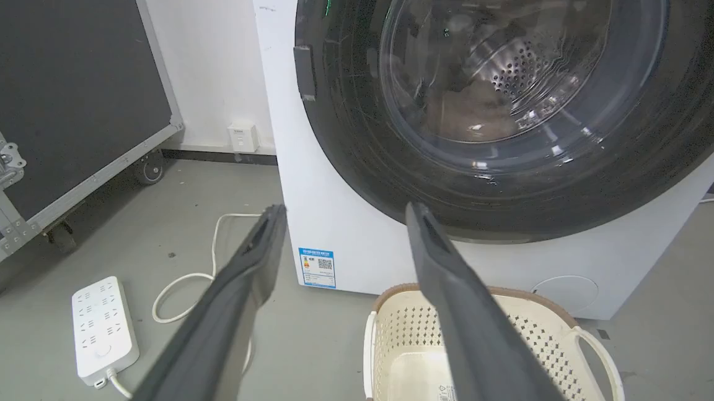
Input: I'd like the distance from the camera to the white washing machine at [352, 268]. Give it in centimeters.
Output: 59
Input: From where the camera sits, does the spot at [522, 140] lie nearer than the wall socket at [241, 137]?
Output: Yep.
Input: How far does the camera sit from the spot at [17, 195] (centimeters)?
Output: 59
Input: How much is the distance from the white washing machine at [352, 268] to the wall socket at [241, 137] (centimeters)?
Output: 74
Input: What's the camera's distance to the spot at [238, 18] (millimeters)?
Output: 873
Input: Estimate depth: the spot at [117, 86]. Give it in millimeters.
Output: 818
